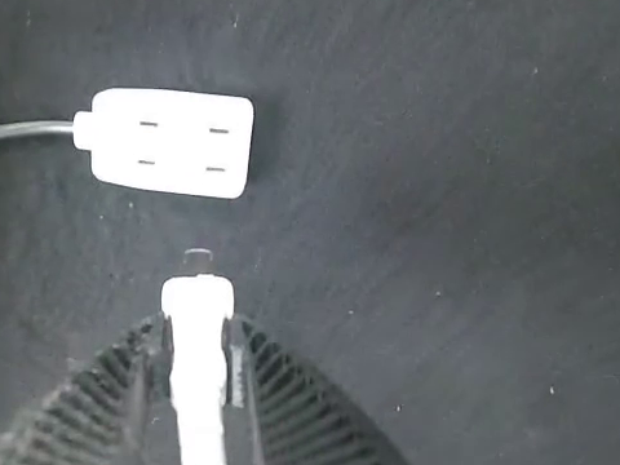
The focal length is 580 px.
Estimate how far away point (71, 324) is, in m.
0.219
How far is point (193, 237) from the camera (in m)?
0.208
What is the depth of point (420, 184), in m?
0.200
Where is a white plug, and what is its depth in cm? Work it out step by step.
Pixel: (151, 140)
Edges: (74, 131), (249, 149)
Span in the image = √((249 − 74)² + (149 − 131)²) = 176 px
Real span ≈ 5.6 cm
Distance from the camera = focal length × real span / span in the image = 580 × 5.6 / 176 = 18.5 cm
